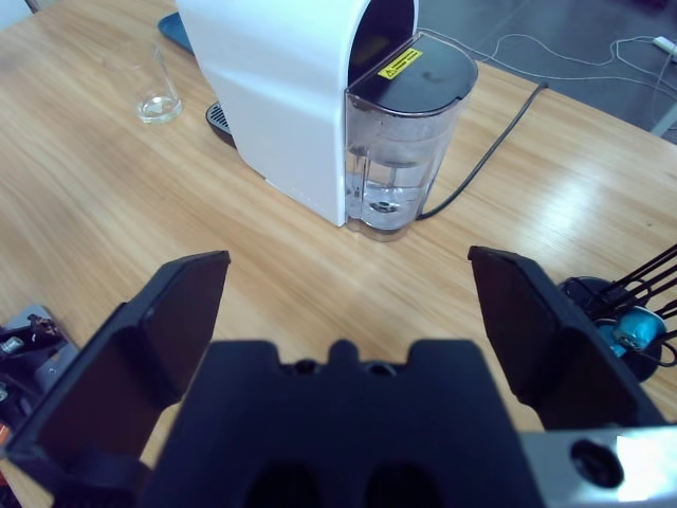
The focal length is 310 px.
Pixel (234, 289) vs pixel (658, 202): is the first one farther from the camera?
No.

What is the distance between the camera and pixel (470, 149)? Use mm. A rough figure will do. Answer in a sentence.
Looking through the camera, pixel (470, 149) is about 434 mm away.

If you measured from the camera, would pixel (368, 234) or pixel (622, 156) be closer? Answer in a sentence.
Between pixel (368, 234) and pixel (622, 156), the lens is nearest to pixel (368, 234).

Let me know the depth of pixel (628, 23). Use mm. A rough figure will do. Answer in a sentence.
From where the picture was taken, pixel (628, 23) is about 2102 mm away.

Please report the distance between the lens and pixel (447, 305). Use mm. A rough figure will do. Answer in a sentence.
Pixel (447, 305) sits 326 mm from the camera.

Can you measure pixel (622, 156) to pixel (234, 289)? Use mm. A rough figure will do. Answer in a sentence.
Measured point to point, pixel (622, 156) and pixel (234, 289) are 541 mm apart.

